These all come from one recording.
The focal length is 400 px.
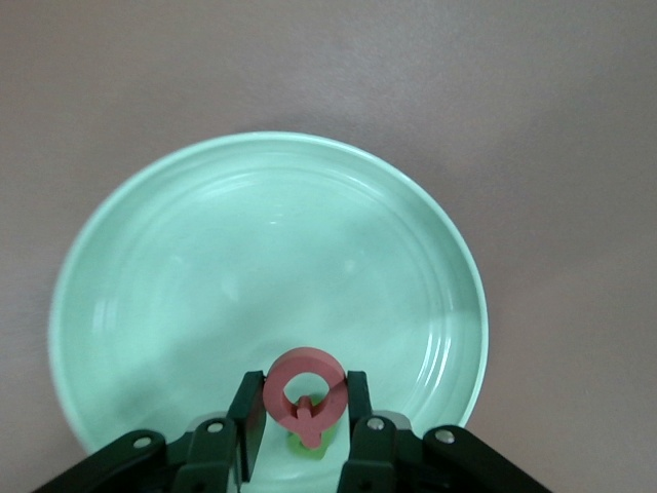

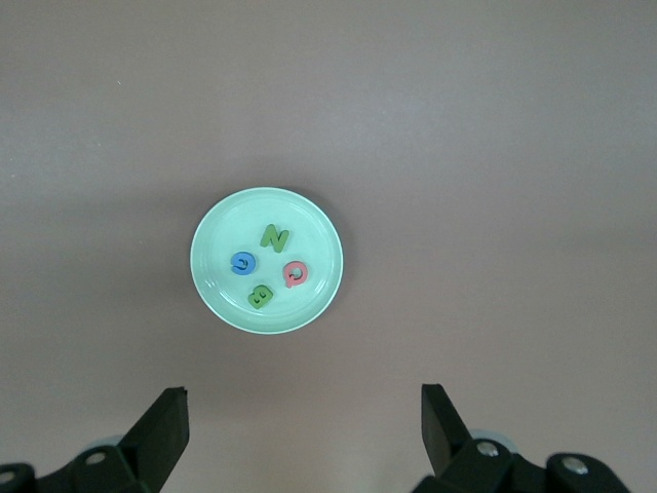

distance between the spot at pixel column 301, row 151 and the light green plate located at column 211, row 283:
0.212 metres
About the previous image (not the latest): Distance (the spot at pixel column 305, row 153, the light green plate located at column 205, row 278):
0.079 metres
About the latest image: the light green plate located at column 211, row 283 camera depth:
0.532 metres
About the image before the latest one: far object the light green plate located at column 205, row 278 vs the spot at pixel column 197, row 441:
The light green plate located at column 205, row 278
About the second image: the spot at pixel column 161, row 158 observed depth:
0.508 metres
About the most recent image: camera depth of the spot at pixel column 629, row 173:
0.536 metres
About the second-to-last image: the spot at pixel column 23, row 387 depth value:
0.205 metres
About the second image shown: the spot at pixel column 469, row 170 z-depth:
0.527 metres
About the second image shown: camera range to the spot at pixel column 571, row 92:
0.510 metres
